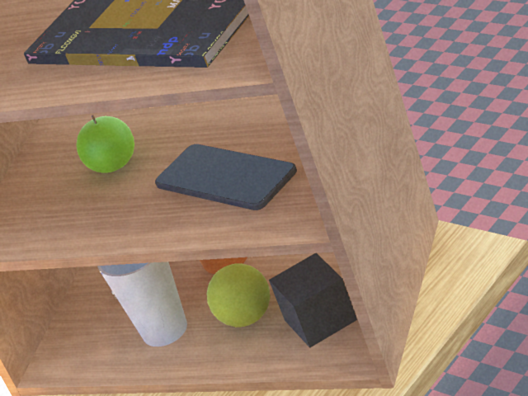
### What depth does the camera see the ball at (238,294) at? Reply in plain English.
The estimated depth of the ball at (238,294) from the camera is 1.54 meters.

### Depth estimate for the phone at (226,176), please. Reply in plain English.
The phone at (226,176) lies at roughly 1.48 meters from the camera.

### What distance separates the block at (313,299) from the camera? Reply in plain English.
From the look of it, the block at (313,299) is 1.50 meters from the camera.

### Report the depth value at the surface at (49,149). Reply in plain English.
The distance from the camera to the surface at (49,149) is 1.64 meters.

### what depth is the cup at (148,299) at
Reply in plain English.
The camera sees the cup at (148,299) at a depth of 1.56 meters.

### What depth would a depth sensor at the camera report for the surface at (285,258)? Reply in plain English.
The surface at (285,258) is at a depth of 1.66 meters.

### Tell me the distance between the camera and the surface at (260,281). Reply in plain English.
In this image, the depth of the surface at (260,281) is roughly 1.56 meters.

### Depth of the surface at (249,1) from the viewer? Reply in plain English.
The surface at (249,1) is at a depth of 1.21 meters.

